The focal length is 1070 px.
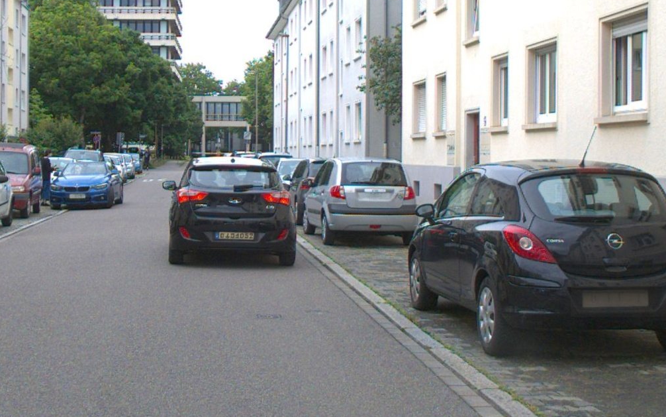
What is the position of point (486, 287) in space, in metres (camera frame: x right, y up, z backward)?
(1.25, -0.61, -8.97)

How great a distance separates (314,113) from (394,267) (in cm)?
3950

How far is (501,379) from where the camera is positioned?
7.63m

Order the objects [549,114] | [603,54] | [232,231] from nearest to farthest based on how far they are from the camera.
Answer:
[232,231]
[603,54]
[549,114]

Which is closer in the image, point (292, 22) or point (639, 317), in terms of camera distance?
point (639, 317)

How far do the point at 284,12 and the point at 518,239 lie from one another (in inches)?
2396

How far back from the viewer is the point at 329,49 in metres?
50.1

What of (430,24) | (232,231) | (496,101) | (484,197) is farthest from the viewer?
(430,24)

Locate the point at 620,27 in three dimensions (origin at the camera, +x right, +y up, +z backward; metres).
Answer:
(4.28, 2.58, -16.33)

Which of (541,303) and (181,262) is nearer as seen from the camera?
(541,303)

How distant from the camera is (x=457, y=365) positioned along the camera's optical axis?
818cm

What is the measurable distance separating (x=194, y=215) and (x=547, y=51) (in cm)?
904

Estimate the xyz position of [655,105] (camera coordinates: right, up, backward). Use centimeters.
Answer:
(442, 137, -1513)

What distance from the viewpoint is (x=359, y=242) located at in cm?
1979

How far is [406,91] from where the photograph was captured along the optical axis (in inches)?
1277

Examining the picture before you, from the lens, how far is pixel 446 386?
7427mm

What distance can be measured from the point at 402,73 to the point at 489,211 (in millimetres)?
24386

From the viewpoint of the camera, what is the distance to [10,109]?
7422 centimetres

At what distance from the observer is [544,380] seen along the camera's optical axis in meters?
7.71

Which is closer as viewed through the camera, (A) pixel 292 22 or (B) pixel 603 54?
(B) pixel 603 54

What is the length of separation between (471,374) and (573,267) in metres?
1.14

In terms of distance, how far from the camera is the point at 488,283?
8.87 metres

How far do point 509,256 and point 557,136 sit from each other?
11.4 meters
